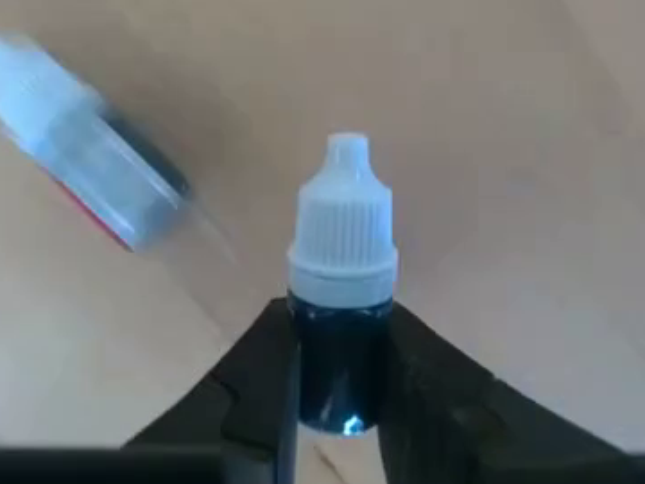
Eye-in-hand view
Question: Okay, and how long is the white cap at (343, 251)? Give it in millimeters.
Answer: 27 millimeters

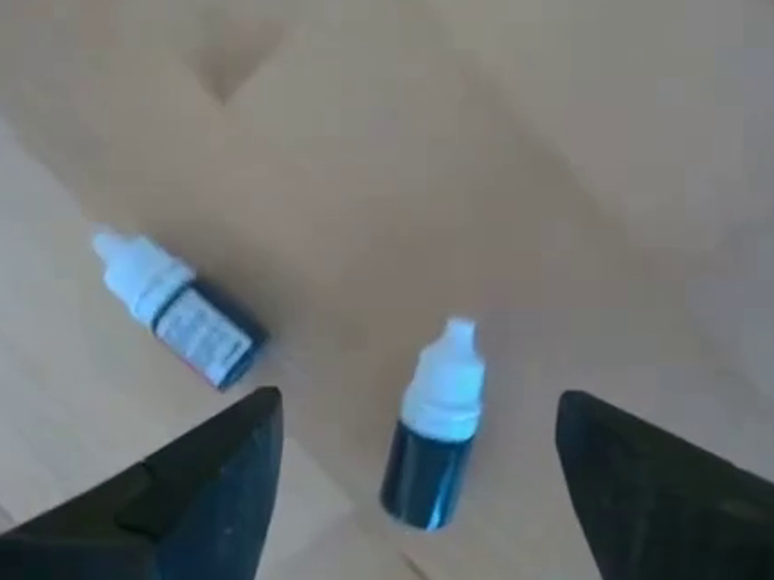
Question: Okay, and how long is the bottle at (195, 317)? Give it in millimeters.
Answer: 49 millimeters

